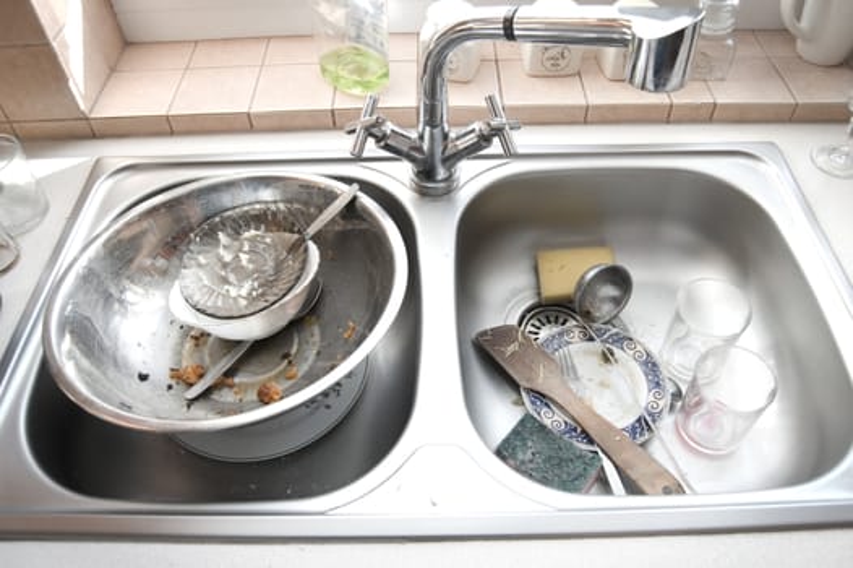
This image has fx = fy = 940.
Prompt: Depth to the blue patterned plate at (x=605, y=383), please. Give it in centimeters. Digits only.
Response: 98.0

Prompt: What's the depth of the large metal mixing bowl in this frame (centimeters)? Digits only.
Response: 91.6

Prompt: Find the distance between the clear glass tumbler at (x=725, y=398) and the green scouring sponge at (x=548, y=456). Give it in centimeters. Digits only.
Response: 18.8

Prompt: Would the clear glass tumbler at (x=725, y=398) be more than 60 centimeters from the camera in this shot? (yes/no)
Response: yes

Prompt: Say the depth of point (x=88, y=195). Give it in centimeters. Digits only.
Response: 100.9

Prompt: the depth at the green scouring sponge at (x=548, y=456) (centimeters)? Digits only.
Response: 90.0

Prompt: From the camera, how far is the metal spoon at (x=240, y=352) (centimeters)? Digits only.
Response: 90.0

